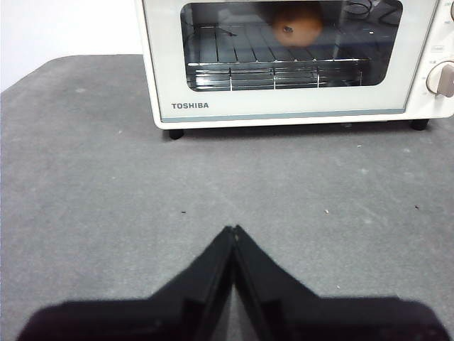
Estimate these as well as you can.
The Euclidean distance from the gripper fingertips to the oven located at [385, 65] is 319 millimetres.
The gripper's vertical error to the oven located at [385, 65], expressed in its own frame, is 55 millimetres up.
